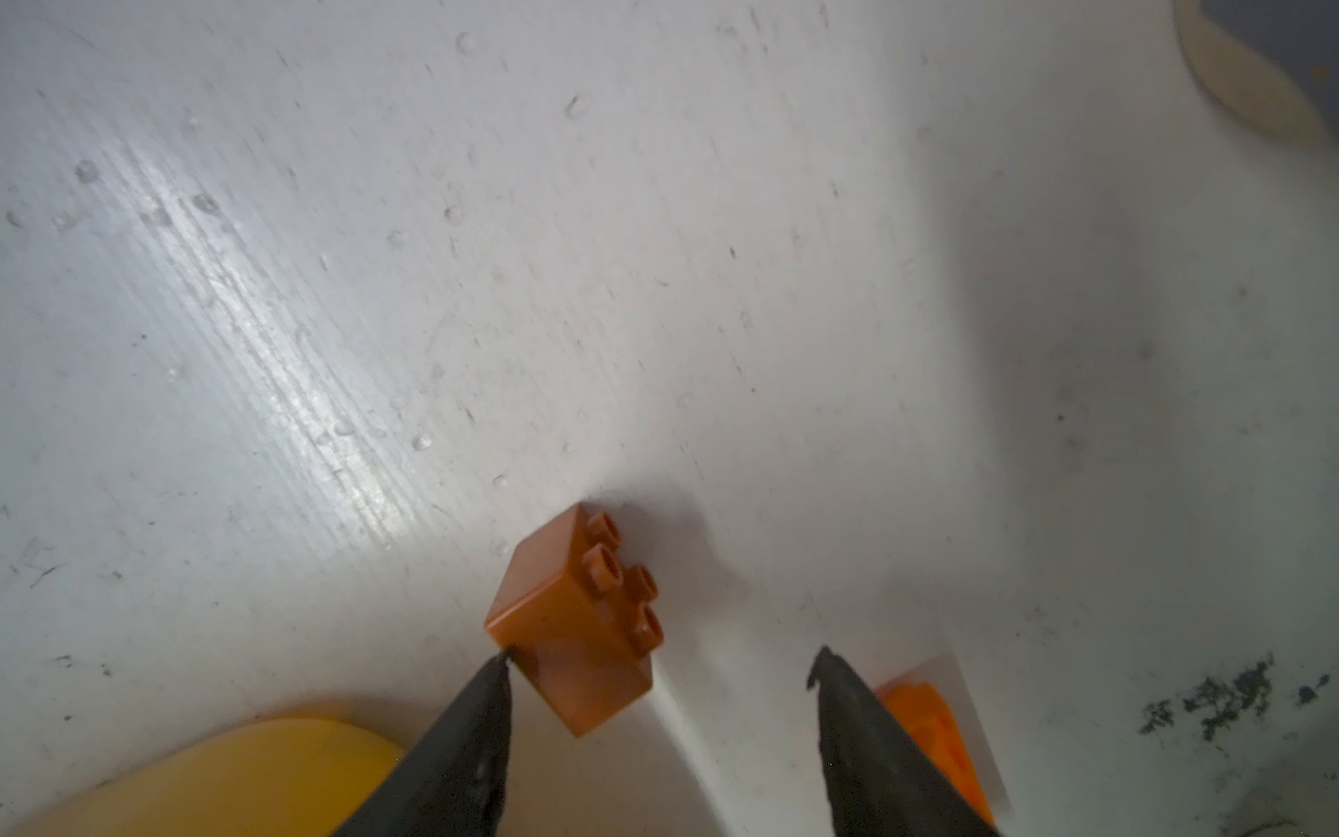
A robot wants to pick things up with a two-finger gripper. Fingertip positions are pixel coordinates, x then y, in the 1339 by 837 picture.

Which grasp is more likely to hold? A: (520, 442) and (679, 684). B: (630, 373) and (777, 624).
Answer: A

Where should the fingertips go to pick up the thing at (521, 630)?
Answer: [[438, 604], [725, 585]]

